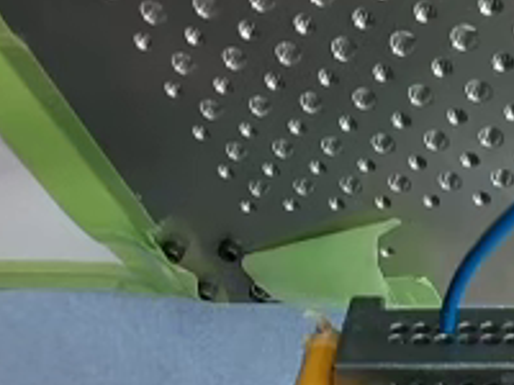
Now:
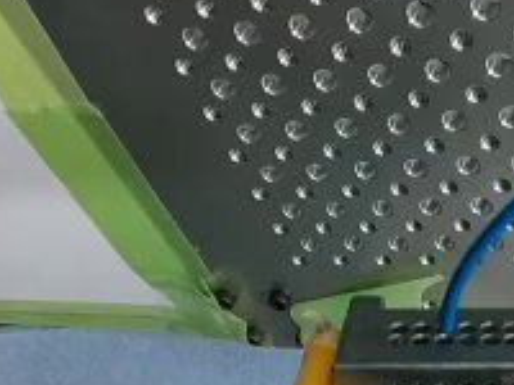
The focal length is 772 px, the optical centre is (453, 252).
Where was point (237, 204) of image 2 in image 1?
[179, 145]
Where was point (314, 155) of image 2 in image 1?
[257, 87]
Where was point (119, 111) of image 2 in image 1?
[44, 43]
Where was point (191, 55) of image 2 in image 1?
out of view
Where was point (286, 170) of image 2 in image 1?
[228, 106]
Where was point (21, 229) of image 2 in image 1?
out of view
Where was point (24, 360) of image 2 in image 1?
out of view
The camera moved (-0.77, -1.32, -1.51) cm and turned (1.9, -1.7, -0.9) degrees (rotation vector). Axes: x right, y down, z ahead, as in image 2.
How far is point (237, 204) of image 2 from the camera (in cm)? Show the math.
Same point in image 1: (179, 145)
Lens distortion: small
Without the rotation = (179, 145) rotated by (-1.9, 1.7, 0.9) degrees = (207, 168)
Parallax in y = 168 - 204 = -36 px
Pixels from centre = 168 - 252 = -84 px
Depth = (focal length × move down - pixels from centre × move ahead) / parallax = (772 × (-1.32) - (-84) × (-1.51)) / (-36) = (-1019.04 - 126.84) / (-36) = -1145.88 / (-36) = 31.8 cm
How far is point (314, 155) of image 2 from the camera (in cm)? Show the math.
Same point in image 1: (257, 87)
Lens distortion: small
Without the rotation = (257, 87) rotated by (-1.9, 1.7, 0.9) degrees = (285, 112)
Parallax in y = 112 - 155 = -43 px
Pixels from centre = 112 - 252 = -140 px
Depth = (focal length × move down - pixels from centre × move ahead) / parallax = (772 × (-1.32) - (-140) × (-1.51)) / (-43) = (-1019.04 - 211.4) / (-43) = -1230.44 / (-43) = 28.6 cm
